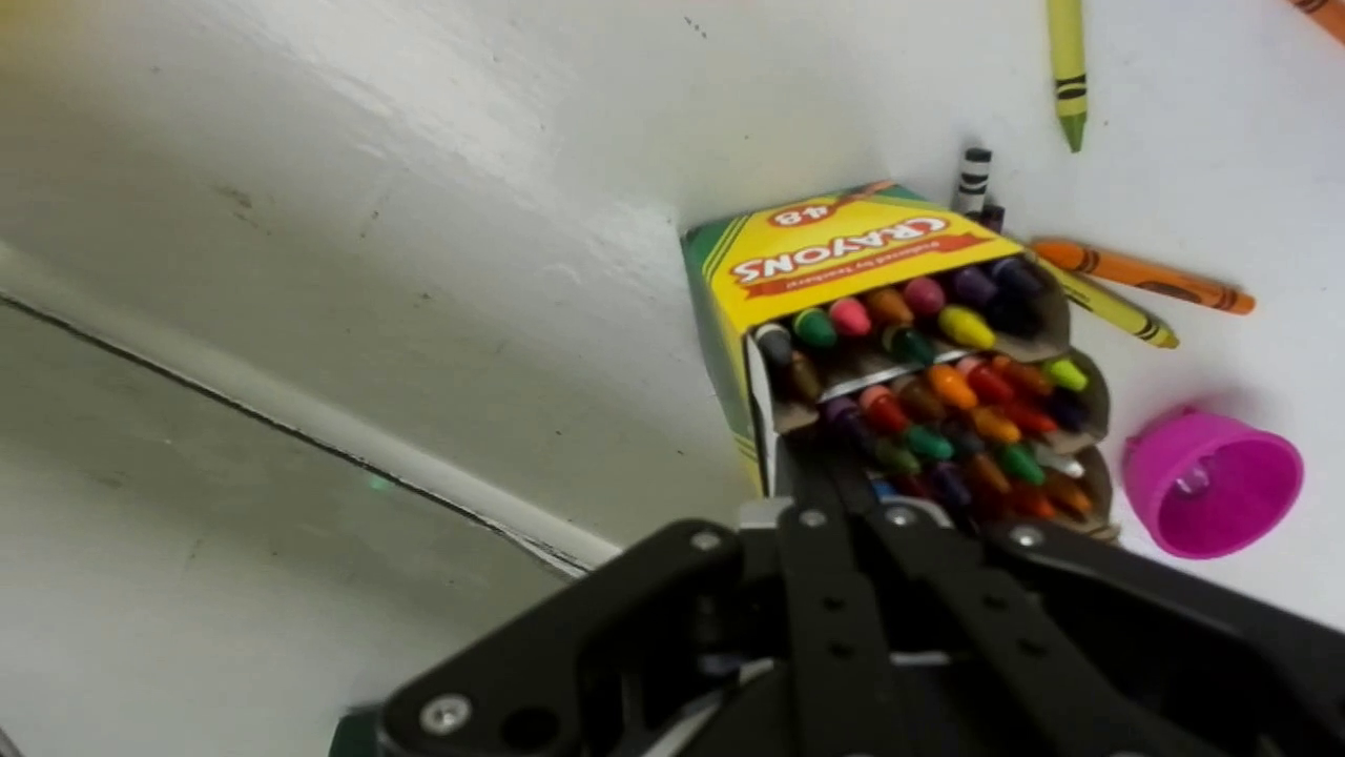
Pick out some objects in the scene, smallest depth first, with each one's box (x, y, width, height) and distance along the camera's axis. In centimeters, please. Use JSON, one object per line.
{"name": "green crayon", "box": [874, 438, 48, 37], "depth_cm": 15.3}
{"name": "green crayon", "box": [997, 444, 49, 42], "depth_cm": 15.4}
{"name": "green crayon", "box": [902, 425, 52, 36], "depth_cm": 15.5}
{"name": "orange crayon", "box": [967, 406, 55, 38], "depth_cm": 15.7}
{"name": "orange crayon", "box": [926, 364, 52, 46], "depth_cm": 15.8}
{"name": "green crayon", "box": [881, 325, 55, 42], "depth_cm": 16.3}
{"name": "green crayon", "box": [791, 307, 48, 41], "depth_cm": 16.5}
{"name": "orange crayon", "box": [863, 286, 51, 40], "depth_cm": 16.7}
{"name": "yellow crayon box", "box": [683, 182, 387, 313], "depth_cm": 20.0}
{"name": "yellow crayon", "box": [1047, 0, 41, 152], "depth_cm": 23.6}
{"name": "orange crayon", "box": [1031, 240, 225, 74], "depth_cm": 26.9}
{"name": "yellow crayon", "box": [1034, 258, 145, 91], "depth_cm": 27.8}
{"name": "pink plastic cup", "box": [1122, 409, 181, 150], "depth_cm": 31.5}

